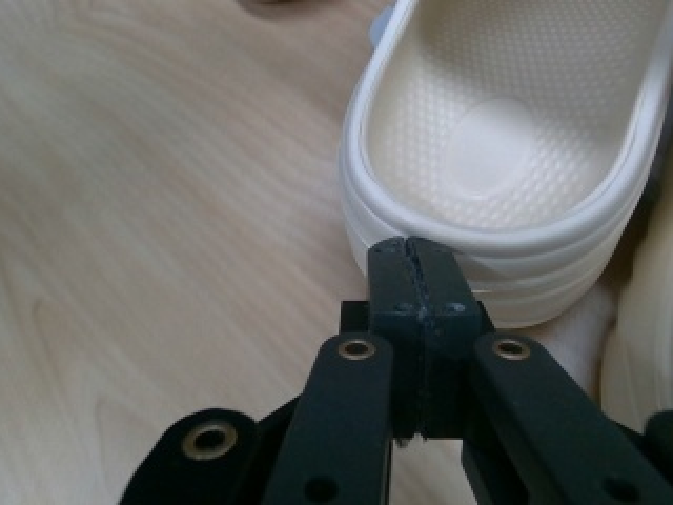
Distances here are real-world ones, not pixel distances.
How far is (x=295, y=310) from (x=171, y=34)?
19.3 cm

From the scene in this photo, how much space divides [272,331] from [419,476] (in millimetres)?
70

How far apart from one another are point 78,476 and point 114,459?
13 millimetres

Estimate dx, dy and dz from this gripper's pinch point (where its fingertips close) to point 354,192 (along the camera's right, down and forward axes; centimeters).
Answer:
(-1.2, -2.4, 0.7)

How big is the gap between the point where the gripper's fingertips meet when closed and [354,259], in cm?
6.3

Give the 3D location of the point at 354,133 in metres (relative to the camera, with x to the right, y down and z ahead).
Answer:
(0.005, -0.031, 0.121)

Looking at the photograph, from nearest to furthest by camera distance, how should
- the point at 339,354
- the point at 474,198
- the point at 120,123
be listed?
1. the point at 339,354
2. the point at 474,198
3. the point at 120,123

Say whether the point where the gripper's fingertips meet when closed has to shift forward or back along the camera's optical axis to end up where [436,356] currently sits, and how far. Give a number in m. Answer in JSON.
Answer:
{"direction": "back", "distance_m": 0.034}

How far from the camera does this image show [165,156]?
0.222 metres

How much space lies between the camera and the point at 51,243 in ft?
0.700

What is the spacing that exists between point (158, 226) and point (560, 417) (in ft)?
0.603

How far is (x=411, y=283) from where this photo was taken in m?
0.088

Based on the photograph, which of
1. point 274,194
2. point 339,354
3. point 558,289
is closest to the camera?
point 339,354

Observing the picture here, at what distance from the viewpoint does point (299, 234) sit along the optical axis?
184mm

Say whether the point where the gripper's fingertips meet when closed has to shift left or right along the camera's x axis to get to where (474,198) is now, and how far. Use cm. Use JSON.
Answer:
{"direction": "right", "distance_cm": 2.5}

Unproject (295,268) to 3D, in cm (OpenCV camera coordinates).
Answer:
(-1.5, 0.6, 17.8)

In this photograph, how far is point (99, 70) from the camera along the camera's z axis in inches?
10.48

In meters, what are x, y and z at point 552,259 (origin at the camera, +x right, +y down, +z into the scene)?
(0.047, 0.002, 0.096)

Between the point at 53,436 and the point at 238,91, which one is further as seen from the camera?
the point at 238,91

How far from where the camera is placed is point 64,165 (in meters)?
0.236

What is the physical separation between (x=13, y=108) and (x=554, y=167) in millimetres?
286

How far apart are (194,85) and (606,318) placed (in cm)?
21.9

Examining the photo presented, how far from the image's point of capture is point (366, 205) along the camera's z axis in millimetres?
114

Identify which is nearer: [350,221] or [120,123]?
[350,221]

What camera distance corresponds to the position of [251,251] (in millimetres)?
186

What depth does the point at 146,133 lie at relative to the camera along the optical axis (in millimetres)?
233

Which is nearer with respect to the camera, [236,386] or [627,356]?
[627,356]
